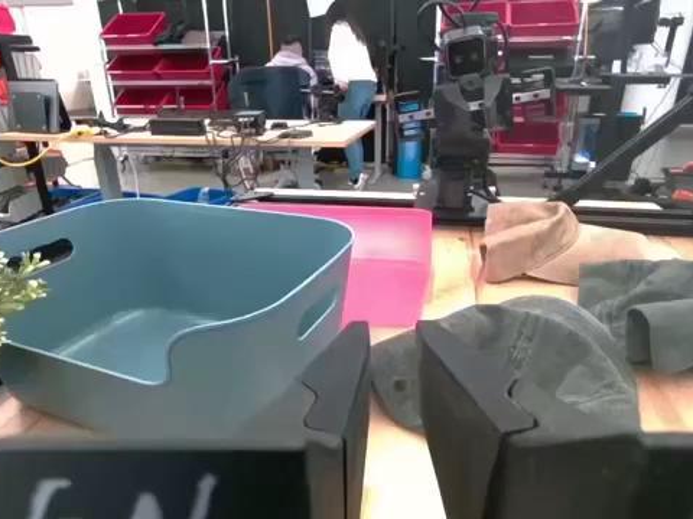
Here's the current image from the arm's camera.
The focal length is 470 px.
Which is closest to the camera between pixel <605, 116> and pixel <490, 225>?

Pixel <490, 225>

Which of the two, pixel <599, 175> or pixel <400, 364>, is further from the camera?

Pixel <599, 175>

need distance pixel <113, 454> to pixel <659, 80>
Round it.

410 centimeters

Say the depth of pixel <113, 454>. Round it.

4 centimeters

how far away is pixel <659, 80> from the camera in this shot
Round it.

324 centimeters

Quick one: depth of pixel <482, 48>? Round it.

54 centimeters

